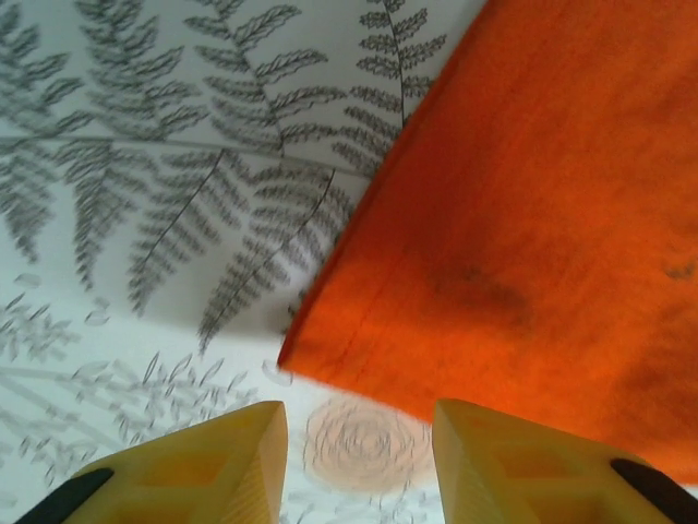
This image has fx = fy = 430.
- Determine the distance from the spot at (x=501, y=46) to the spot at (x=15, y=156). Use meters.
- roughly 0.104 m
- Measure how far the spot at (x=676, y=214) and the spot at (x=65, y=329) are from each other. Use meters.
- roughly 0.152 m
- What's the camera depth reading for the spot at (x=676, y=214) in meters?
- roughly 0.102 m
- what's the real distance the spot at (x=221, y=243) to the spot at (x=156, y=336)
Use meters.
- roughly 0.030 m
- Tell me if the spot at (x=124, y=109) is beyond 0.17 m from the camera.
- no
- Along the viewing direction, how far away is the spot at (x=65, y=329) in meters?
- roughly 0.103 m
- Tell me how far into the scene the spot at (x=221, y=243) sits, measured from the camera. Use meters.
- roughly 0.099 m
